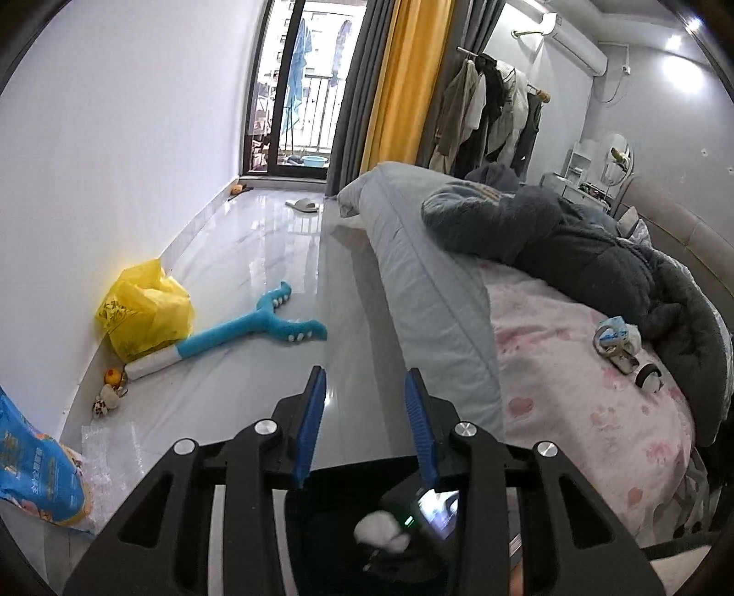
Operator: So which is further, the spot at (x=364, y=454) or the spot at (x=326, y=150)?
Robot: the spot at (x=326, y=150)
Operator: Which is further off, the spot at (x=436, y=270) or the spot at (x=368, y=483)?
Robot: the spot at (x=436, y=270)
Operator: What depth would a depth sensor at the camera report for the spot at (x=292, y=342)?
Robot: around 82.0cm
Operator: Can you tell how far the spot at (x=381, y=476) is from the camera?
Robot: around 32.9cm
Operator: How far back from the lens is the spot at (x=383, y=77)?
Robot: around 139.3cm
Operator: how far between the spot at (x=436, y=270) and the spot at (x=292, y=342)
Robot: around 49.3cm
